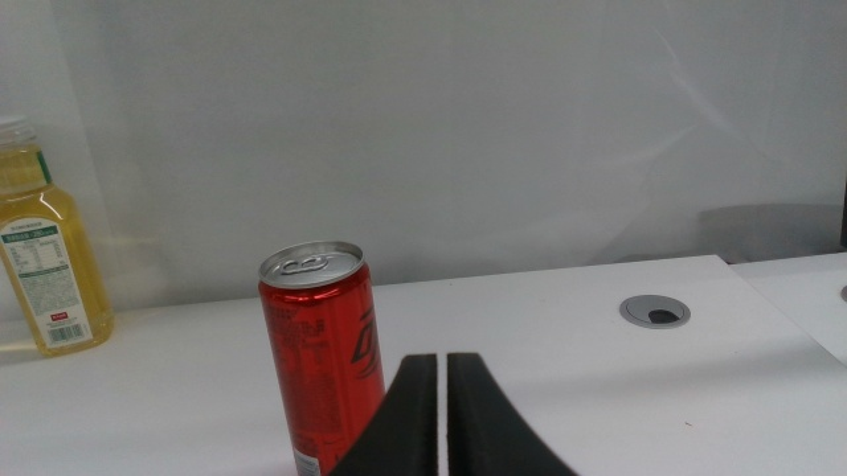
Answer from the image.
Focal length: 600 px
Could you work out how far sideways the hand must move to line up with the can near (324, 357)?
A) left 5.4cm
B) right 5.4cm
A) left 5.4cm

